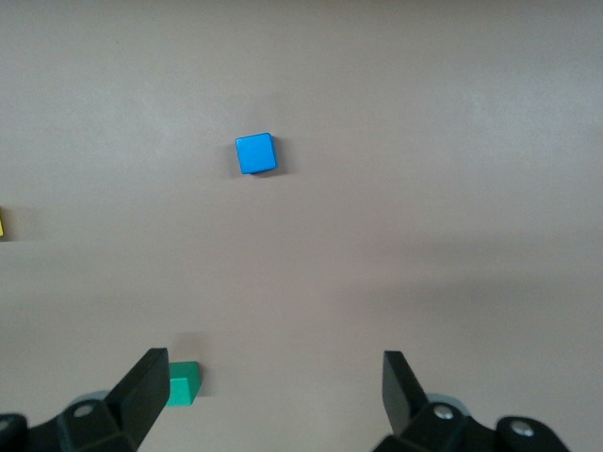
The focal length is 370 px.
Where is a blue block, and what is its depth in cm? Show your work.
Position in the image: (255, 153)
Edge pixels: (237, 158), (276, 150)
Size in the image = sqrt((276 - 237)^2 + (158 - 150)^2) = 40 px
True size ≈ 5.5 cm
Depth = focal length * true size / size in the image = 370 * 5.5 / 40 = 50.9 cm
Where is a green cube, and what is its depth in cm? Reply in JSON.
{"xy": [183, 384], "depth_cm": 56.7}
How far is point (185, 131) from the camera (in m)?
0.544
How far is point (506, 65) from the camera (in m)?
0.525
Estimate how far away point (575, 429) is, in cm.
62.2
